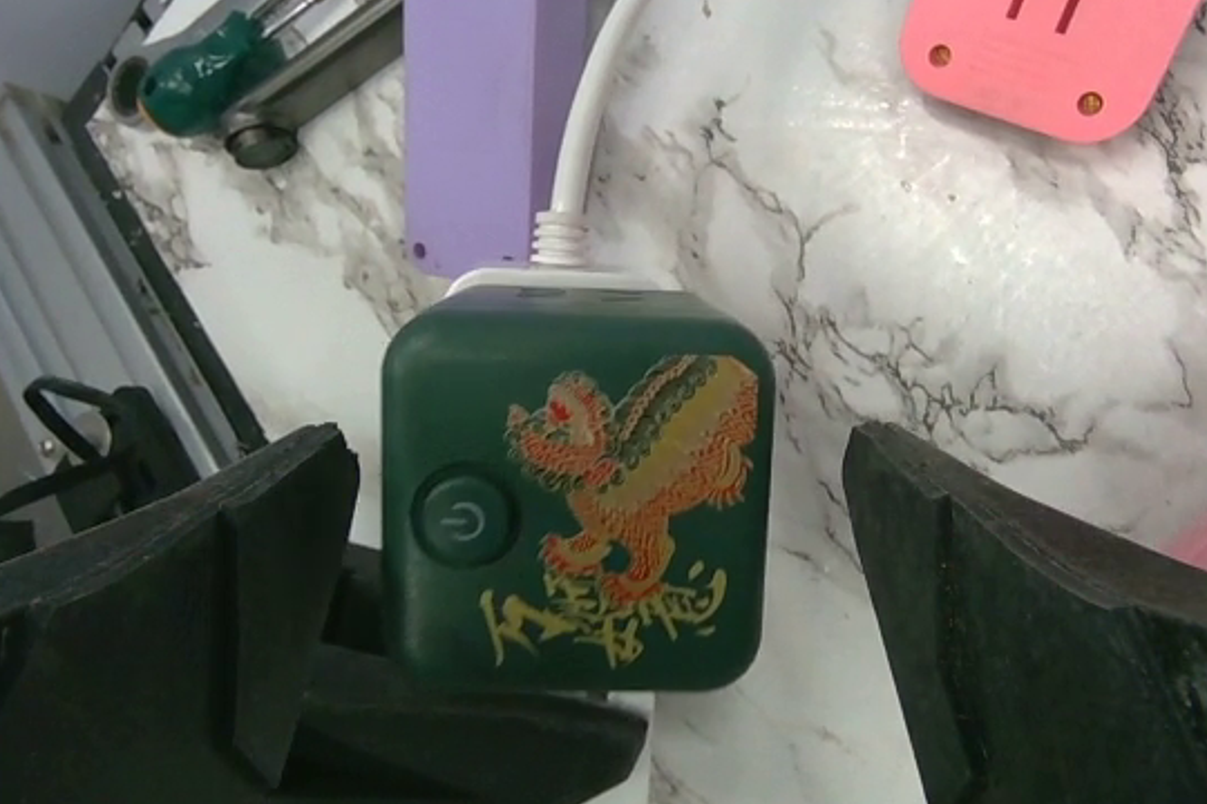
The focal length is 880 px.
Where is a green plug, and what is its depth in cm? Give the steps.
Position in the image: (580, 434)
Edges: (383, 487), (767, 487)
Size in the image = 767 - 383 = 384 px
Physical size: about 5.4 cm
Distance from the camera = focal length * physical size / size in the image = 880 * 5.4 / 384 = 12.4 cm
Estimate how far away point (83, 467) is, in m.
0.362
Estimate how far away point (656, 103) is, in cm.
29.3
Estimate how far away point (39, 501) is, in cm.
31.8
